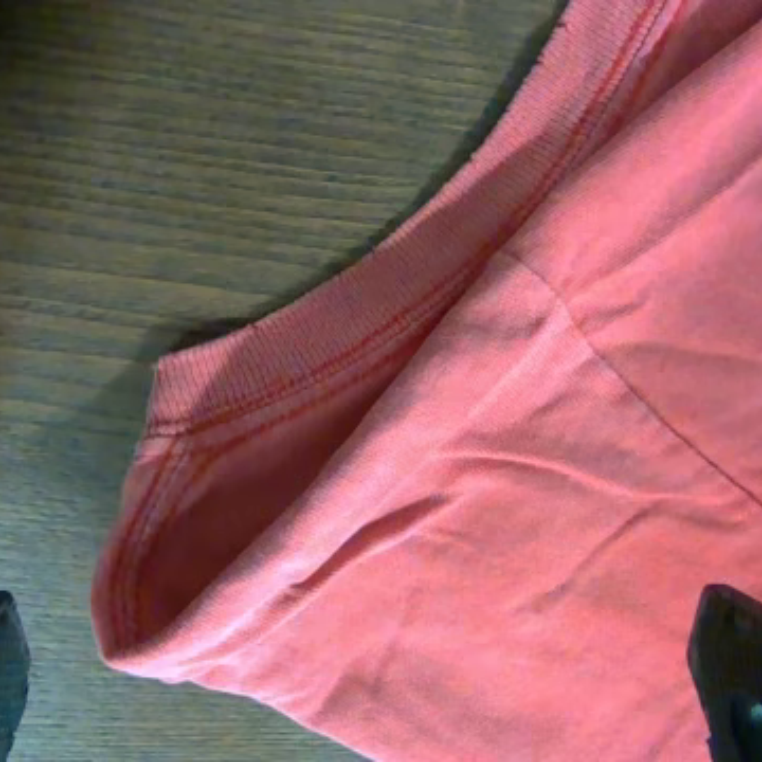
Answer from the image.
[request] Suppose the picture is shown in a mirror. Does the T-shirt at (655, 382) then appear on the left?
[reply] yes
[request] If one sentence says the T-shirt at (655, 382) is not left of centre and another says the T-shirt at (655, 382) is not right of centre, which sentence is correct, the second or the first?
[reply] the first
